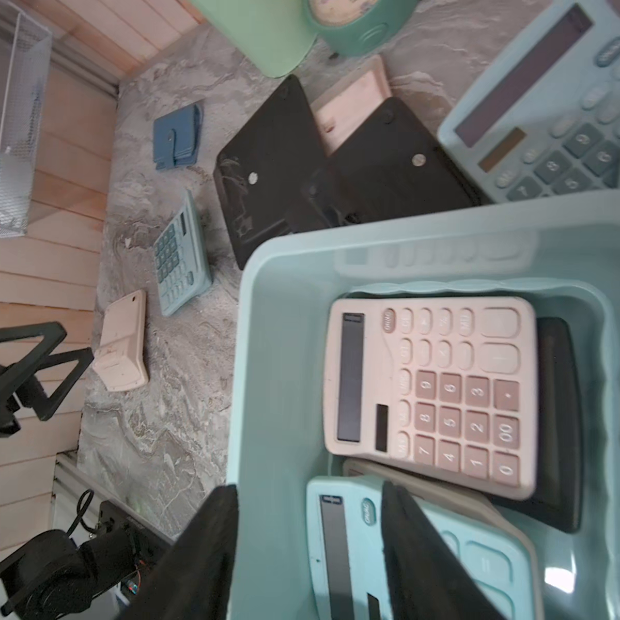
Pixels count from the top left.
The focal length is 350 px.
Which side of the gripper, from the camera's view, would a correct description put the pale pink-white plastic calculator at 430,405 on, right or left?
Right.
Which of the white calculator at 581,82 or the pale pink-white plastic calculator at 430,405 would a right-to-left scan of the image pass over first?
The white calculator.
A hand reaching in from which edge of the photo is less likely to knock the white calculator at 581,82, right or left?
Left.
